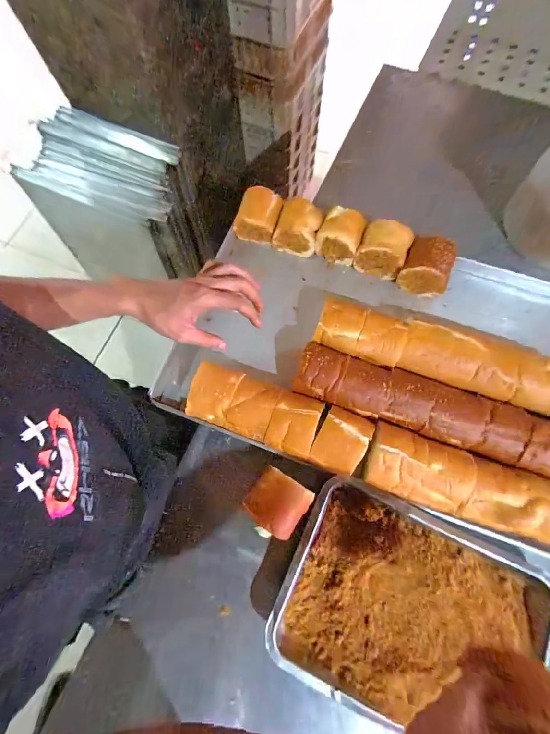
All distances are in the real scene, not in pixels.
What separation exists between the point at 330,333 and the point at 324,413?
13.3 cm

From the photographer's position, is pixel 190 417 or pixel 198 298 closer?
pixel 198 298

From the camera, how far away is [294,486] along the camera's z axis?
455 mm

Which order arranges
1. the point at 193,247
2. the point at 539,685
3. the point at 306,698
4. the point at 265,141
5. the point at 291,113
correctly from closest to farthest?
the point at 539,685
the point at 306,698
the point at 193,247
the point at 291,113
the point at 265,141

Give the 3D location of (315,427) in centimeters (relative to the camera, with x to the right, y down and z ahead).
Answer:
(5.9, 8.9, 45.8)

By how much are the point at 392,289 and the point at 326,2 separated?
1.141 meters

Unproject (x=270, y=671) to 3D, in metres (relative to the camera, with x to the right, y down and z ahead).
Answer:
(-0.006, 0.413, 0.422)

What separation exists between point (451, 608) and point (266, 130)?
1.485 m

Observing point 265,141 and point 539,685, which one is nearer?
point 539,685

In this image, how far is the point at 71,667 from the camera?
1.385 ft

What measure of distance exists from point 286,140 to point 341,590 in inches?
56.26

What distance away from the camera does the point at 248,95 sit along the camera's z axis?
1.100 meters

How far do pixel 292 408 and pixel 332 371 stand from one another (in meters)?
0.085

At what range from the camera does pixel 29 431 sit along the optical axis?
0.673 feet

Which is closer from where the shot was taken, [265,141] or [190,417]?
[190,417]

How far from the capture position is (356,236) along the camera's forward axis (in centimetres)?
55.8

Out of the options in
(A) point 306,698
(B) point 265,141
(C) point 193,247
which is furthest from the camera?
(B) point 265,141

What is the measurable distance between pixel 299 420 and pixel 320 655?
1.038ft

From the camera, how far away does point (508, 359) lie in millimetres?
482

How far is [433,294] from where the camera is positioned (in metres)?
0.568

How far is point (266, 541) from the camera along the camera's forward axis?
0.486 metres

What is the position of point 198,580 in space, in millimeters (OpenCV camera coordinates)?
(-117, 327, 479)

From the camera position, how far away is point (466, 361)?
1.604 ft
